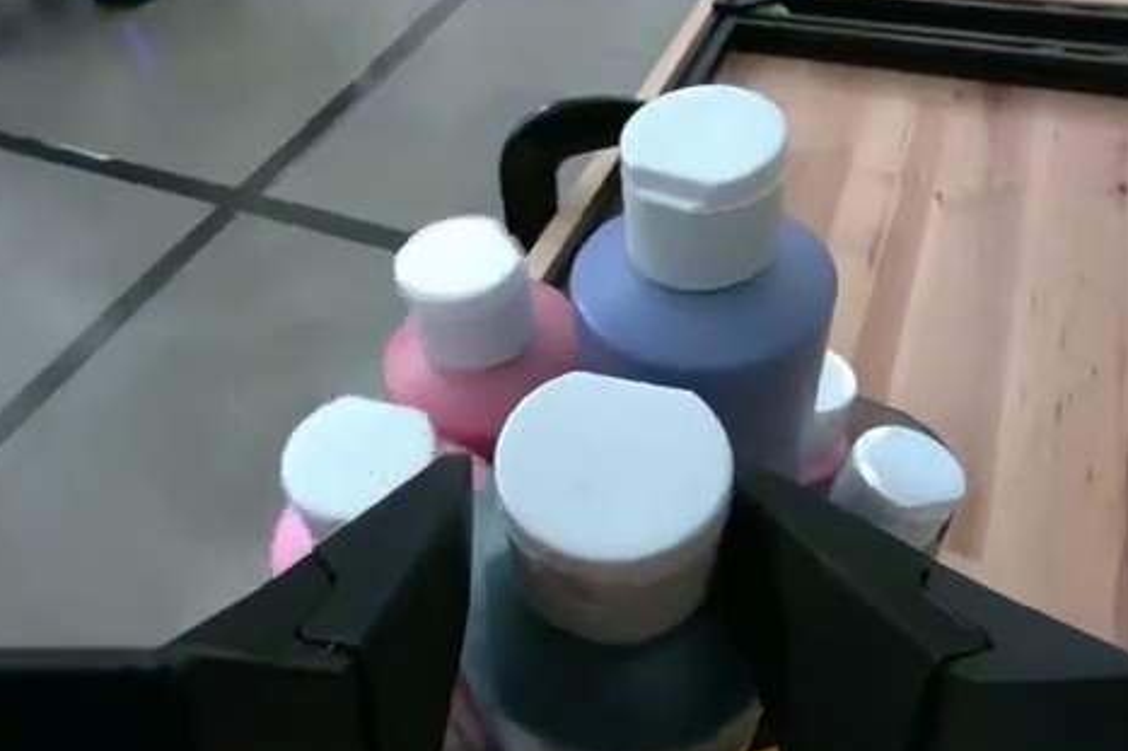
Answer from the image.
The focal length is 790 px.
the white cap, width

2.6 centimetres

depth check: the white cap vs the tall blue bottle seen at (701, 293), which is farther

the tall blue bottle

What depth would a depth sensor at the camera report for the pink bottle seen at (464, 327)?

15.9 centimetres

